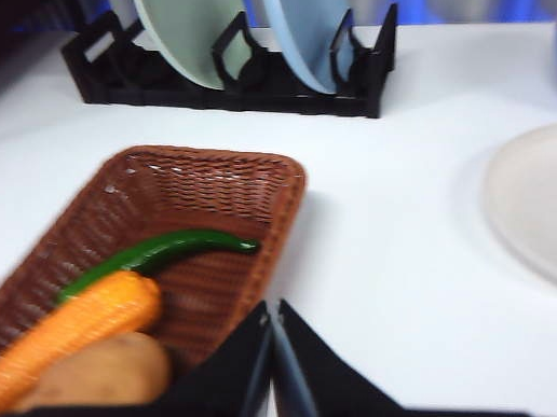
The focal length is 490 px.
How far do you reckon the light blue plate at <304, 16> is from the flat white plate at <555, 204>? Answer in a sentence.
In the real scene, the light blue plate at <304, 16> and the flat white plate at <555, 204> are separated by 33.4cm, point to point.

What distance separates the pale green plate at <184, 12> from the camera? Answer in a sentence.
Measured from the camera, the pale green plate at <184, 12> is 60.6cm away.

From the camera's point of view, how much farther is the point at <275, 123> than the flat white plate at <555, 204>? Answer in a sentence.
The point at <275, 123> is more remote from the camera than the flat white plate at <555, 204> by 16.4cm.

Where along the depth axis is the point at <440, 111>, counting from the camera? Answer in a sentence.
The z-distance from the camera to the point at <440, 111> is 56.5cm.

Looking at this photo, what's the depth of the point at <514, 317>? Answer in a sentence.
In this image, the depth of the point at <514, 317> is roughly 36.2cm.

